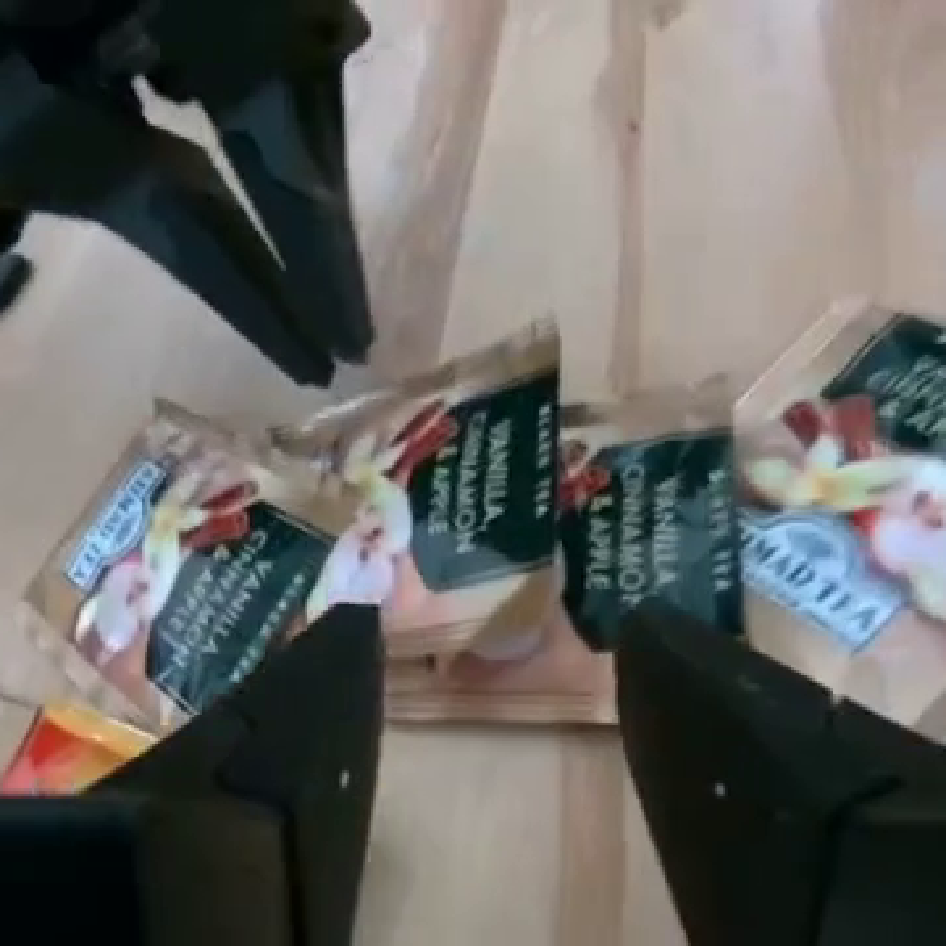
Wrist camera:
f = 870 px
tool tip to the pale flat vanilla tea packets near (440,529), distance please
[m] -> 0.051 meters
